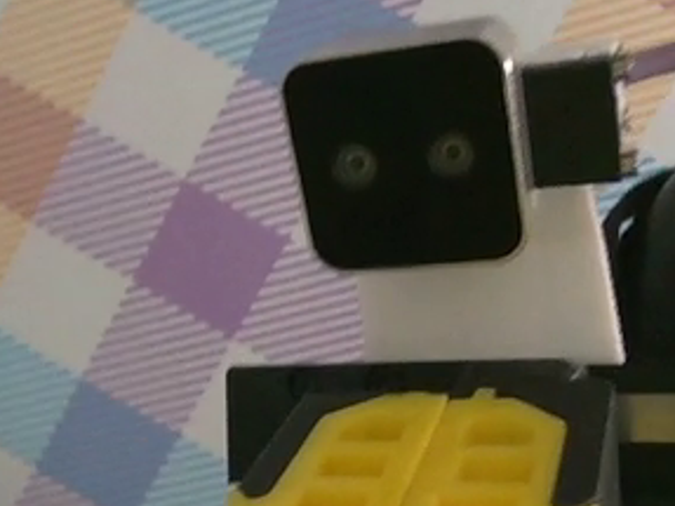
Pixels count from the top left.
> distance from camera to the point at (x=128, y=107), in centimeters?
The point at (x=128, y=107) sits about 66.5 centimeters away.
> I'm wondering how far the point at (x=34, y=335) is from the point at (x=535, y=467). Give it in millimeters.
About 631 millimeters.
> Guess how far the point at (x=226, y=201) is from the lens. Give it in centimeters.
I'd say 67.0 centimeters.
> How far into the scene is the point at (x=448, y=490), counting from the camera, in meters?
It's about 0.124 meters away.
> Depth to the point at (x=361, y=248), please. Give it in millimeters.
178 millimeters, roughly.
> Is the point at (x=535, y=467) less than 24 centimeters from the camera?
Yes
